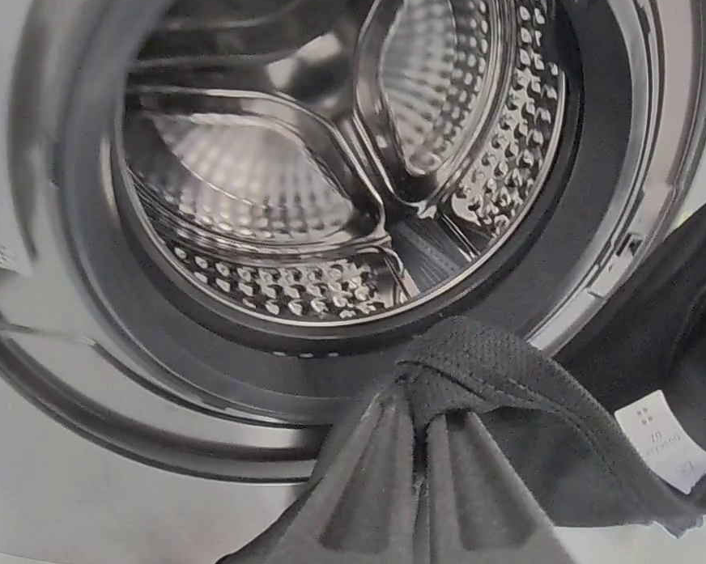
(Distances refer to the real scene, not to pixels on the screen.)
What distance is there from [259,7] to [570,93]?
0.30m

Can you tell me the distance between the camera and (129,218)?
0.22 m

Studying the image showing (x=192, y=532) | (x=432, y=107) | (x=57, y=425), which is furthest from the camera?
(x=432, y=107)

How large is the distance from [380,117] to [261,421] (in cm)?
35.4

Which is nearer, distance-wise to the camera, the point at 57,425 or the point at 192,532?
the point at 57,425

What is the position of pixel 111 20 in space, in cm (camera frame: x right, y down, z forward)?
(-8.5, -8.1, 11.4)

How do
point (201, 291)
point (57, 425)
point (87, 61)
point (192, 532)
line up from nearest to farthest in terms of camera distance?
point (87, 61)
point (57, 425)
point (201, 291)
point (192, 532)

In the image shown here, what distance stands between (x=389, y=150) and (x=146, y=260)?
349 millimetres

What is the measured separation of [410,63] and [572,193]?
0.28m

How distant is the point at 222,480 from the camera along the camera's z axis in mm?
295

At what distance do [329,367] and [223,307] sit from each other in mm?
85

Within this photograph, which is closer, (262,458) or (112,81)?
(112,81)

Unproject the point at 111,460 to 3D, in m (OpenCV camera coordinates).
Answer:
(-0.156, 0.121, 0.258)

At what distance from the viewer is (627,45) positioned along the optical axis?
0.17 metres

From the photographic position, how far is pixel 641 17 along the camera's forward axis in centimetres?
15.8

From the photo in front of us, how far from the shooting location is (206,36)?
0.36 metres

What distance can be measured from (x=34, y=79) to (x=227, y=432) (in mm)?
229

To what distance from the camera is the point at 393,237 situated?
0.53 m

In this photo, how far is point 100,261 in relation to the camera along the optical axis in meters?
0.17

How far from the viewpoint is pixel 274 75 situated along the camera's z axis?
403 mm

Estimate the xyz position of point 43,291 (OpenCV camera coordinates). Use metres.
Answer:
(-0.144, 0.012, 0.178)

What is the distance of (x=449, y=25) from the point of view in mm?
426

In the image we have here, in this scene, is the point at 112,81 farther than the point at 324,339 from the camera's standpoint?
No
